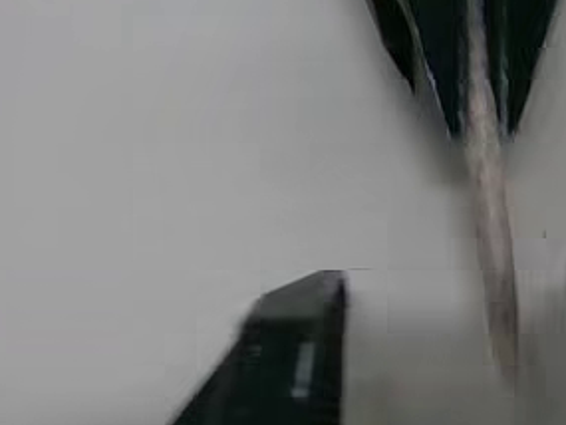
How far into the scene is the spot at pixel 356,159, counting from the camera, in cm? Tell me briefly.

I'd say 11.8 centimeters.

Now find how far the spot at pixel 356,159 is from the spot at pixel 263,187. I need it in cm. Tell me briefly.

Straight line: 1.5 centimeters.

how far apart the spot at pixel 304,80 and the spot at pixel 390,10
I need it in cm. Tell me briefly.

I'd say 2.3 centimeters.

